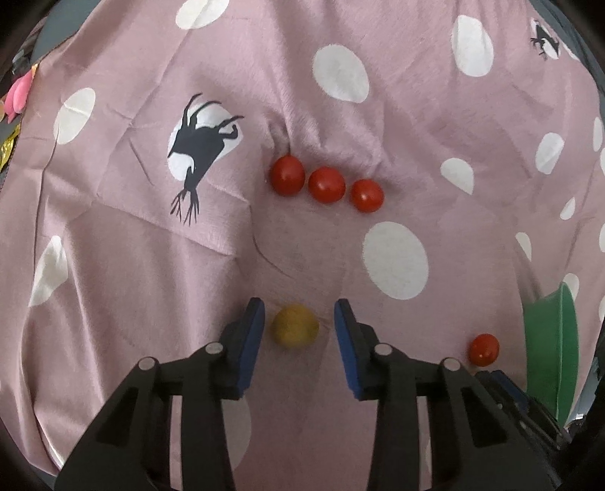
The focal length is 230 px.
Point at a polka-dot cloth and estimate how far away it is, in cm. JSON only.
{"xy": [378, 113], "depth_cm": 18.8}
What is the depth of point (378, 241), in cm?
18.2
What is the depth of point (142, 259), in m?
0.126
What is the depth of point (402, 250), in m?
0.185
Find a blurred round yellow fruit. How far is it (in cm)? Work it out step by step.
Location: (296, 326)
Edges: (276, 313), (313, 342)
Span in pixels = sqrt((313 - 276)^2 + (342 - 313)^2) = 47 px
Physical span: about 2.5 cm
Depth = focal length * physical span / span in pixels = 230 * 2.5 / 47 = 12.2 cm
